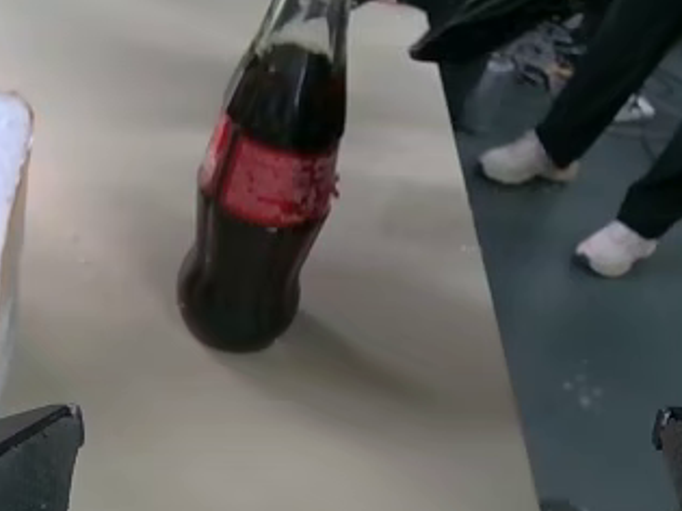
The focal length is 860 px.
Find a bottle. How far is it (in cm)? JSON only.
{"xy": [265, 180], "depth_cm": 31.3}
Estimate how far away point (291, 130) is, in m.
0.304
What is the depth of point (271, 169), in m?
0.311
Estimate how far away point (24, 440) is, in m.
0.087
